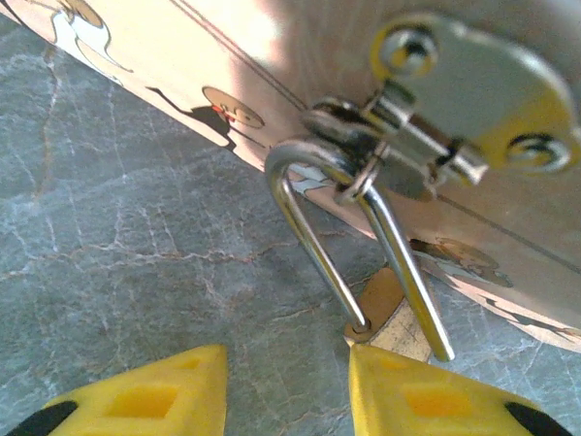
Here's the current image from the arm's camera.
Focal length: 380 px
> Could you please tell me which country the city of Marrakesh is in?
Marrakesh is in Morocco.
> At what distance from the camera does the padlock near (387, 306) appear? Measure in cm. Format: JSON
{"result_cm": 9.4}
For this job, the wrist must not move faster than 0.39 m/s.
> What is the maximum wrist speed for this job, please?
The maximum wrist speed is 0.39 m/s.
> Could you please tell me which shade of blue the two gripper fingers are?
They're yellow, not blue.
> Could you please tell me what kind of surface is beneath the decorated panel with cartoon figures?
A grey-green marbled surface
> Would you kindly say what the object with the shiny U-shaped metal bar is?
An open padlock
